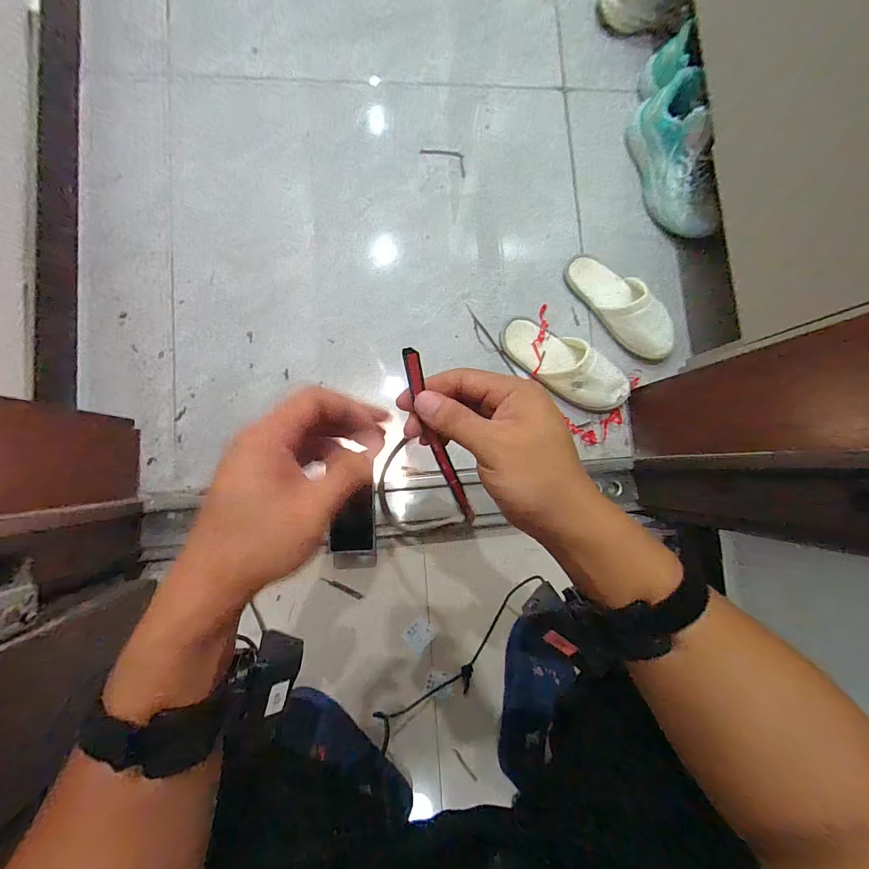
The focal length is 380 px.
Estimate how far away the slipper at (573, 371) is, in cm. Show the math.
Edge pixels: (508, 323), (622, 405)
Actual span parallel to the image plane ~ 27.2 cm
Span in pixels = sqrt((622 - 508)**2 + (405 - 323)**2) = 140 px
Depth = focal length * actual span / span in pixels = 380 * 27.2 / 140 = 73.8 cm
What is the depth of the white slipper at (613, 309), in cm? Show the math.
Edge pixels: (580, 256), (668, 355)
Actual span parallel to the image plane ~ 26.4 cm
Span in pixels = sqrt((668 - 580)**2 + (355 - 256)**2) = 132 px
Depth = focal length * actual span / span in pixels = 380 * 26.4 / 132 = 76.0 cm
